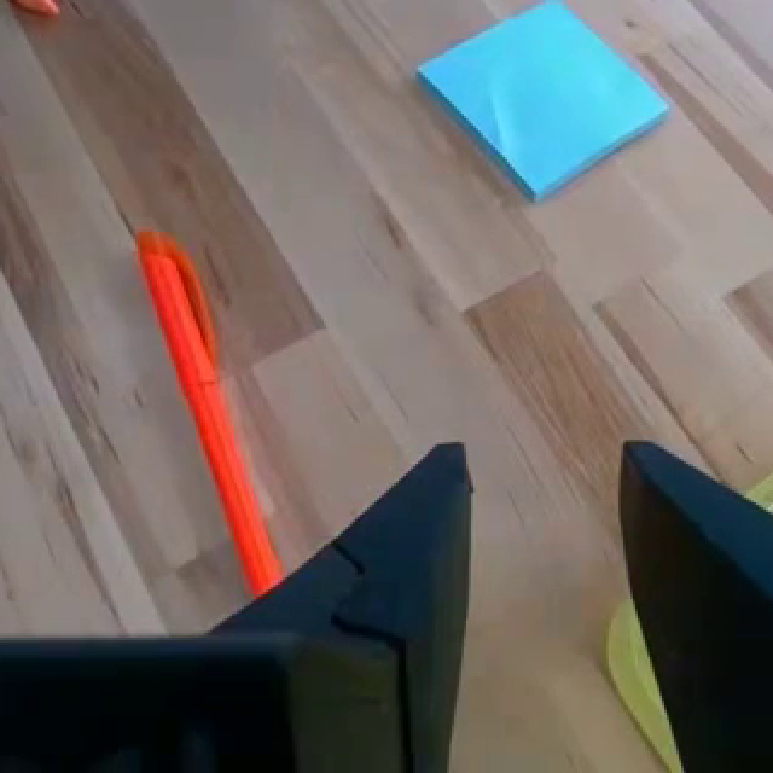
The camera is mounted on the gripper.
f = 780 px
| tool tip to the red-orange marker @ (206,399) along axis (centimeters) | 13.7 |
| the red-orange marker @ (206,399) L/R | left |
